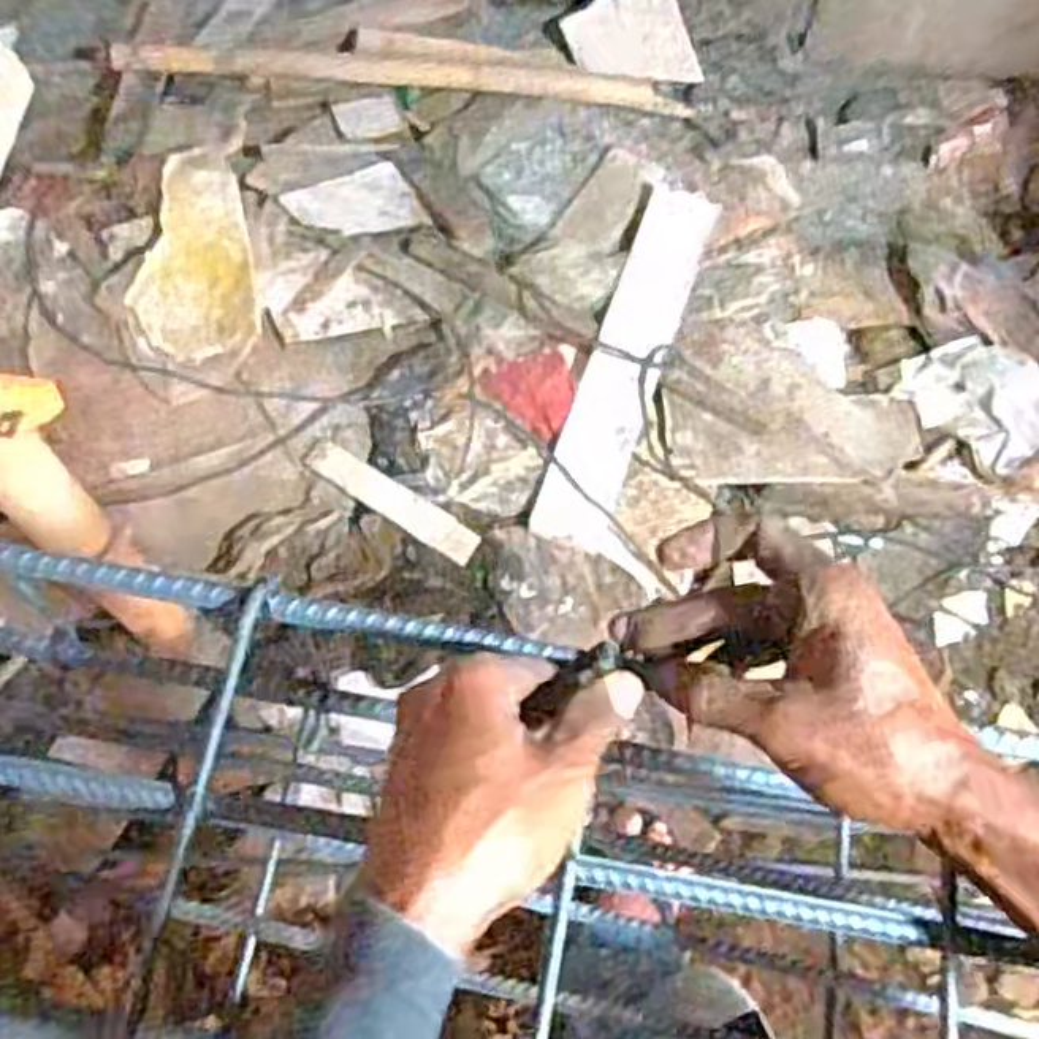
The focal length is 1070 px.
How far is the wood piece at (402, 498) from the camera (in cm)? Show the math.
Edge pixels: (310, 450), (475, 552)
True span ≈ 26.5 cm
Span in pixels = √((475 - 310)² + (552 - 450)²) = 194 px
Depth = focal length × true span / span in pixels = 1070 × 26.5 / 194 = 146.2 cm
